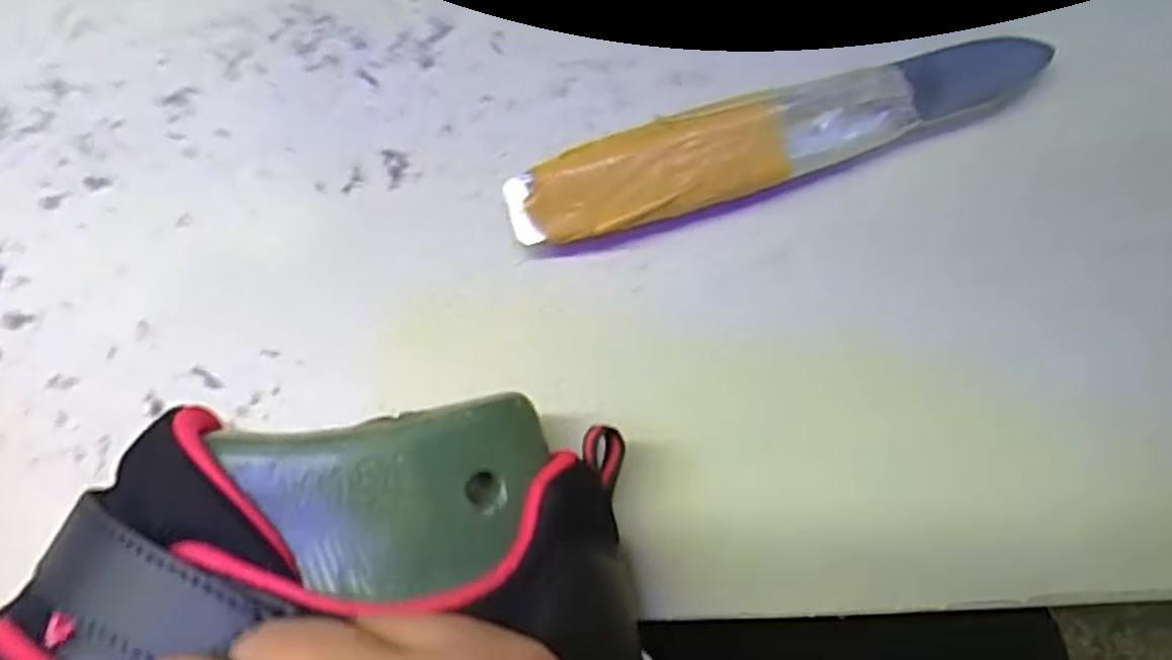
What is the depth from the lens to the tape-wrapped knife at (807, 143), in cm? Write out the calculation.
Opposite edges: (508, 216), (1054, 49)
Physical span parallel to the image plane ≈ 17.5 cm
Span in the image = sqrt((1054 - 508)^2 + (216 - 49)^2) = 571 px
Focal length ≈ 780 px
Distance from the camera = focal length * physical span / span in the image = 780 * 17.5 / 571 = 23.9 cm
